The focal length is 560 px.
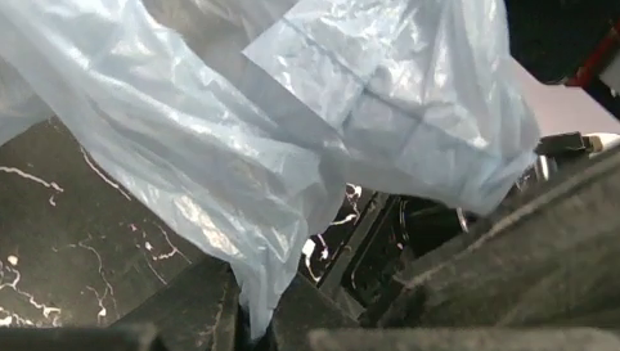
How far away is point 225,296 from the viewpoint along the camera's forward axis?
92 mm

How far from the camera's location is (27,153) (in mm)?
267

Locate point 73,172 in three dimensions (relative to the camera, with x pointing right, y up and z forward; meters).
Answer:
(-0.124, 0.001, 0.282)

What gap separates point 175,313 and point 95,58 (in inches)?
1.85

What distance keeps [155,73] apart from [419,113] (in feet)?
0.151

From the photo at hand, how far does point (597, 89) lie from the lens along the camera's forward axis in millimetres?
135

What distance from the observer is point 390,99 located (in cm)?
8.8

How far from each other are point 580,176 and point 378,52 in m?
0.036

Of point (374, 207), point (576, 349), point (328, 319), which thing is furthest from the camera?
point (374, 207)

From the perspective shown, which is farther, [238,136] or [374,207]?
[374,207]

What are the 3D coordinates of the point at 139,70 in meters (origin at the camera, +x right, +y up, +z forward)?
(-0.030, 0.019, 0.096)

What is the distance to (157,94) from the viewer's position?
9.6 centimetres

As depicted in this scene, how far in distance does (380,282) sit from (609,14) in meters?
0.331

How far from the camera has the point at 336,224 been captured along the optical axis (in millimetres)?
417

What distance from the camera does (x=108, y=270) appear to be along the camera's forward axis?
11.09 inches

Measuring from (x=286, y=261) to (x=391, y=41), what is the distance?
0.044 m

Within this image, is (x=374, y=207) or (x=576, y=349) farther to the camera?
(x=374, y=207)

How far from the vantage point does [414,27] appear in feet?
0.292

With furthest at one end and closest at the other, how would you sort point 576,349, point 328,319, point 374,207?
point 374,207, point 328,319, point 576,349

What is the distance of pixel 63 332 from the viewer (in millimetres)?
33

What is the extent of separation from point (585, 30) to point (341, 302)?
0.306m

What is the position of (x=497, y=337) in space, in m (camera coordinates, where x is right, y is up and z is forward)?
(0.011, -0.010, 0.035)
